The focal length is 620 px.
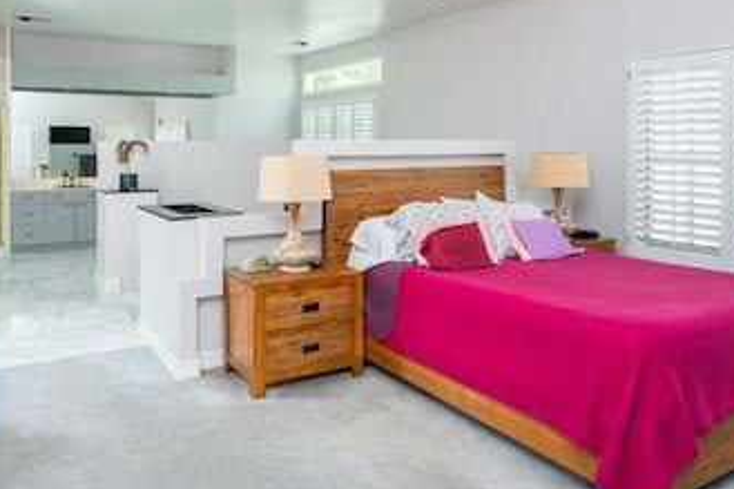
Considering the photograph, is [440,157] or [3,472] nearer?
[3,472]

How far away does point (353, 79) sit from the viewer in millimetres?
8401

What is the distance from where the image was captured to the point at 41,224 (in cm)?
761

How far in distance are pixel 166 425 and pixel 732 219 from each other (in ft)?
12.7

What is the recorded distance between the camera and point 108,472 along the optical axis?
2609mm

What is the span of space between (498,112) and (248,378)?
382 centimetres

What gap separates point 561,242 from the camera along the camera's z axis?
163 inches

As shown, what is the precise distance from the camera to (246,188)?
6.42m

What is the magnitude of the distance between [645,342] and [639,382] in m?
0.14

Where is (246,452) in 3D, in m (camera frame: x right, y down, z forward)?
(-0.55, 0.90, 2.84)

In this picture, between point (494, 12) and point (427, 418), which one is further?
point (494, 12)

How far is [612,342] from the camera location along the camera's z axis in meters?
2.50

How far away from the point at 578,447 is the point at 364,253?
1.71 metres

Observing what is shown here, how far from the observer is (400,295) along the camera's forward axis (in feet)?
11.7

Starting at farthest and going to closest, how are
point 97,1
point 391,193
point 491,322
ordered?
point 97,1 → point 391,193 → point 491,322

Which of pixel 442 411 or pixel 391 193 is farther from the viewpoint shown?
pixel 391 193

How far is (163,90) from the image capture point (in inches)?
307

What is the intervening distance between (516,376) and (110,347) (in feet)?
8.75

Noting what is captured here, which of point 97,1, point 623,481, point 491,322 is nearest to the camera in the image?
point 623,481

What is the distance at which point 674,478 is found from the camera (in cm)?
247

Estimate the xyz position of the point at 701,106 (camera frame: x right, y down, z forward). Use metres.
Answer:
(2.32, -1.00, 4.53)

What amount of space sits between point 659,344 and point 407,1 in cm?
443

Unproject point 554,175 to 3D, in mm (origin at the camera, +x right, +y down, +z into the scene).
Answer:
(1360, -543, 4730)
